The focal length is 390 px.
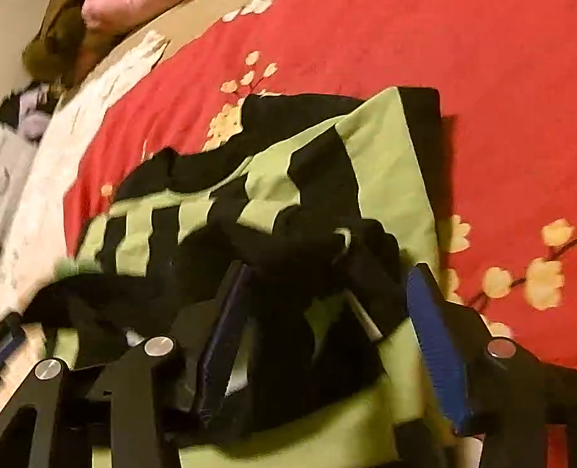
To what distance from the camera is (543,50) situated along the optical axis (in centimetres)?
18.3

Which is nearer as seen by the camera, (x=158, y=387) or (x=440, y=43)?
(x=158, y=387)

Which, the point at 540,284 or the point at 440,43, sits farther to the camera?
the point at 440,43

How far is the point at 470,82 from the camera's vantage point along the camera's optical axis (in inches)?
8.38

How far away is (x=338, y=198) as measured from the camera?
22.6cm

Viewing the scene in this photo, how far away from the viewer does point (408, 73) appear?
0.812ft

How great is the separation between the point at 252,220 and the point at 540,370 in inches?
7.03

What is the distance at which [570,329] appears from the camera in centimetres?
13.6

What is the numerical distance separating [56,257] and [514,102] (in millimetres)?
637

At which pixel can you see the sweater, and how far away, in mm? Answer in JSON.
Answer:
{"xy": [332, 166], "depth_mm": 230}

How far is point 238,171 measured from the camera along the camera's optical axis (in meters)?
0.311

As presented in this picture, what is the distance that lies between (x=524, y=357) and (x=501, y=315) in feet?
0.343

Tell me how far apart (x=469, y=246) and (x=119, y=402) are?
174 mm

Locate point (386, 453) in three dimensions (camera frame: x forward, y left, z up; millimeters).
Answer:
(156, -42, -104)

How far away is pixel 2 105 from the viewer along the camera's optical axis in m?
1.557

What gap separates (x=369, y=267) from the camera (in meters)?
0.172

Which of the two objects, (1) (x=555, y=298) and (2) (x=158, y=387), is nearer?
(2) (x=158, y=387)

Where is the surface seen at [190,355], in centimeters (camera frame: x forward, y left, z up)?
(8.2, 2.2, -2.7)
